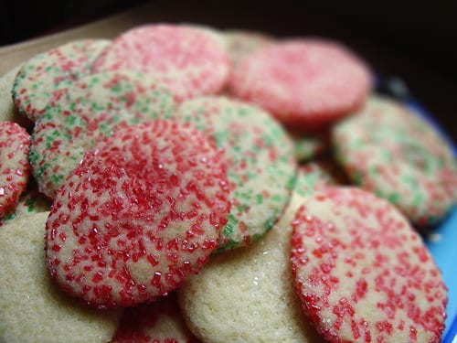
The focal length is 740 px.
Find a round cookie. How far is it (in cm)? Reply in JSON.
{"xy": [137, 215], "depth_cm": 23.0}
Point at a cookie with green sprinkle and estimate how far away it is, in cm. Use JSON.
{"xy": [247, 163], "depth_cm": 26.6}
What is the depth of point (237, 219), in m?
0.245
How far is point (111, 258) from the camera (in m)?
0.227
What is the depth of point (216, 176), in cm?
24.1
